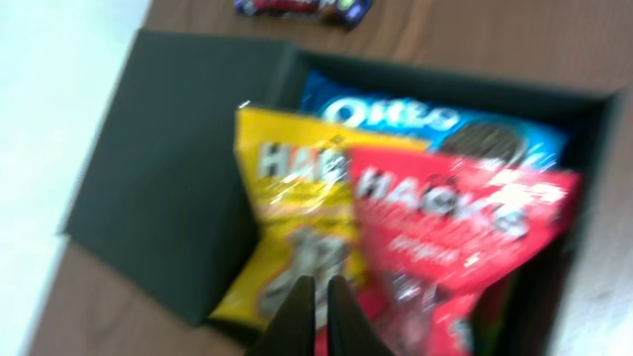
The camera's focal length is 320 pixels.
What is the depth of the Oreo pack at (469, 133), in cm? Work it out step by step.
True size ≈ 16.2 cm
Edge pixels: (304, 95), (560, 154)
Apparent size = √((560 − 304)² + (154 − 95)²) = 263 px
Depth = focal length × true size ÷ apparent size = 320 × 16.2 ÷ 263 = 19.7 cm
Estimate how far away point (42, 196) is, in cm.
37.8
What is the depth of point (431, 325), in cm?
16.5
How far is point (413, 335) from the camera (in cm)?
16.7
